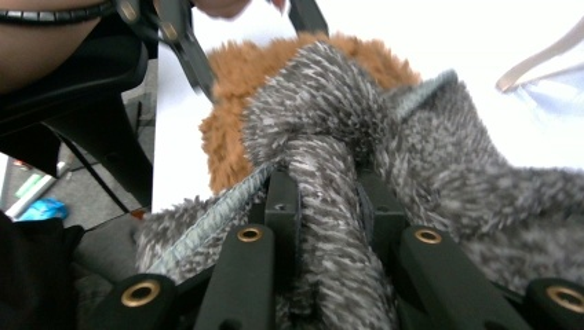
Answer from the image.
Not the pixel distance, the real one: how far is the surface at (x=419, y=109) from the scarf @ (x=331, y=124)? Use centimetres. Number only.
6.6
Not the pixel distance, the real one: how far is the surface at (x=306, y=189) from the surface at (x=192, y=260)? Use centimetres. Number only.
3.7
Not the pixel distance, the real one: how far is the surface at (x=186, y=48) from the surface at (x=185, y=182)? Use centimetres. Number only.
13.8
